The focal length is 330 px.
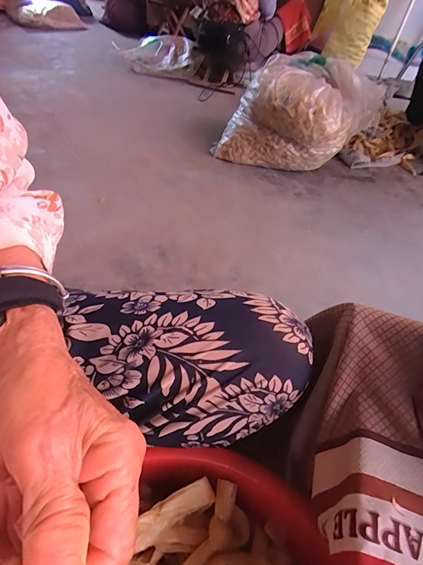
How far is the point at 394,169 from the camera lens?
4.520ft

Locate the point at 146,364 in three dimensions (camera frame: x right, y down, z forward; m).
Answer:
(-0.048, 0.059, 0.241)

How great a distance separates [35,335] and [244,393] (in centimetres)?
14.4

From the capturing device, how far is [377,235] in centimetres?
110.1

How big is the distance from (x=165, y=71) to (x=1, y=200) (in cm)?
234.9

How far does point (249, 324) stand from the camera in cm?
24.9

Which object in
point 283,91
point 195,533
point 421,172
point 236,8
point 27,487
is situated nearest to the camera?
point 27,487

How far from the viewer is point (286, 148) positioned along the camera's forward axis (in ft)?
4.097

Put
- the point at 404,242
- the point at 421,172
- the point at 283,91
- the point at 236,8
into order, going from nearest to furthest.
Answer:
1. the point at 404,242
2. the point at 283,91
3. the point at 421,172
4. the point at 236,8

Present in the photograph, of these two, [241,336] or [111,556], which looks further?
[241,336]

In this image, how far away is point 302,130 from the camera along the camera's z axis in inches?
46.35

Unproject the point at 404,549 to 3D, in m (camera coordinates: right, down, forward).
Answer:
(0.109, 0.151, 0.188)

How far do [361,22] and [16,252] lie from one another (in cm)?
240.3

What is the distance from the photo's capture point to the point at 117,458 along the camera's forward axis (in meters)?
0.147

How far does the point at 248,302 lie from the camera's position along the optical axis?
260 millimetres

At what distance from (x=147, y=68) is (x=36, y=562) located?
2562 mm

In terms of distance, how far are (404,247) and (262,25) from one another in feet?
5.220

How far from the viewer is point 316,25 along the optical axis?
2043 mm

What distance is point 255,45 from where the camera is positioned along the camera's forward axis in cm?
186.2

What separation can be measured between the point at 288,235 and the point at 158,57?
196.1 cm

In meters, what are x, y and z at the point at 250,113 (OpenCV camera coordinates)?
(0.153, -0.665, 1.312)

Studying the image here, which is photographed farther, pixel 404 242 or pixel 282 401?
pixel 404 242

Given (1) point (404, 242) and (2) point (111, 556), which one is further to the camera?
(1) point (404, 242)
